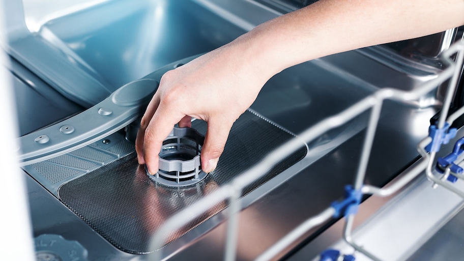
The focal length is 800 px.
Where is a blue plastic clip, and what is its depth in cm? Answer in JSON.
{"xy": [348, 202], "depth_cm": 76.9}
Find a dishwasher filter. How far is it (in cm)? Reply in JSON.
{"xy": [155, 202], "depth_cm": 97.0}
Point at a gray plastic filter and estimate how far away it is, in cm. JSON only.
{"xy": [180, 158], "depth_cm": 103.5}
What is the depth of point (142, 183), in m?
1.00
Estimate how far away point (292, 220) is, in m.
0.94
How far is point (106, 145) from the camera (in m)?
1.05
